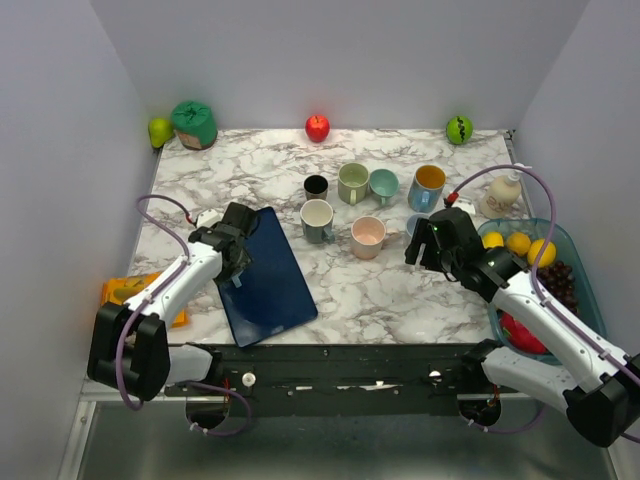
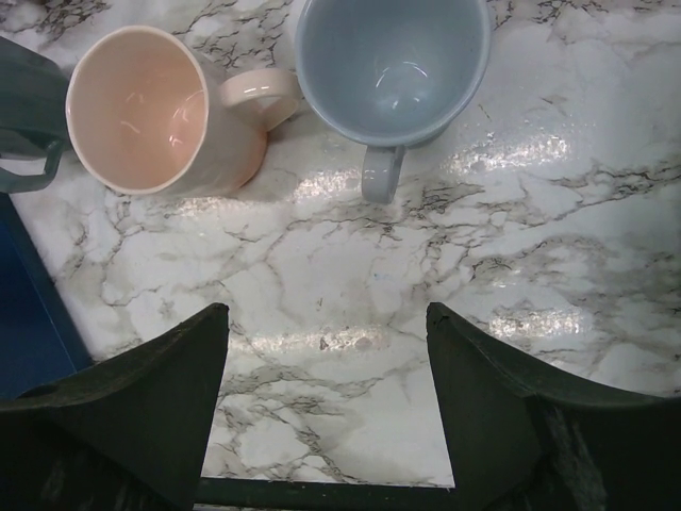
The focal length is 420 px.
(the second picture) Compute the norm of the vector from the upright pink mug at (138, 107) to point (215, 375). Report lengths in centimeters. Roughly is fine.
21
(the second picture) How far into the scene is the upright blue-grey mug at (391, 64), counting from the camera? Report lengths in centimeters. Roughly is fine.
26
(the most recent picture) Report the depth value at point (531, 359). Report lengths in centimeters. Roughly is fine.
9
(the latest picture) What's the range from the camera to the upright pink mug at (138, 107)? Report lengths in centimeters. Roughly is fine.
26
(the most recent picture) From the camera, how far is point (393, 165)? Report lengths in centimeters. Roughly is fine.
20
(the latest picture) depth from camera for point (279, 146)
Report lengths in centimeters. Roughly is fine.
30
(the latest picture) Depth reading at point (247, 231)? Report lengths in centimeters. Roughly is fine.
31
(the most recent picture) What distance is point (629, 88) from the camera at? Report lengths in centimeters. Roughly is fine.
25
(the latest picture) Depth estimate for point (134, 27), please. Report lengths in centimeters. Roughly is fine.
21
